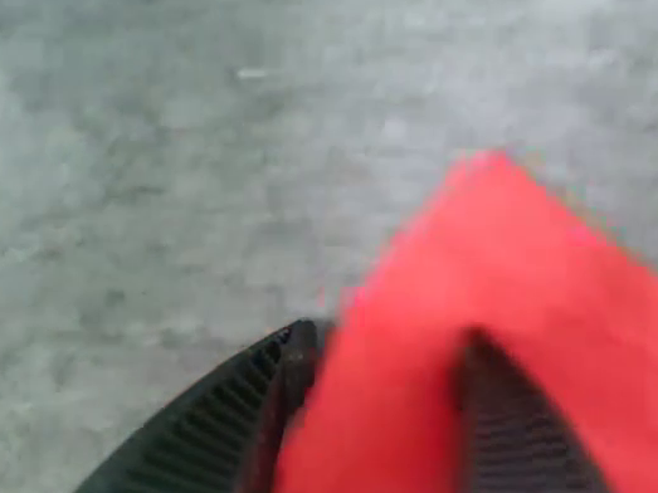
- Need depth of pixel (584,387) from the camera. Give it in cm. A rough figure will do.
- Looks like 12 cm.
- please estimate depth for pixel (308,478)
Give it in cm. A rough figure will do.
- Its depth is about 12 cm.
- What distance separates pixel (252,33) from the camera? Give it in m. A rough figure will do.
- That's 0.11 m.
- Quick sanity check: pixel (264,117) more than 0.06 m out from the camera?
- Yep.
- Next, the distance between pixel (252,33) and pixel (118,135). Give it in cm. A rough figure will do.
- About 3 cm, straight-line.
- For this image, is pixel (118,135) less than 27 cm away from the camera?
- Yep.
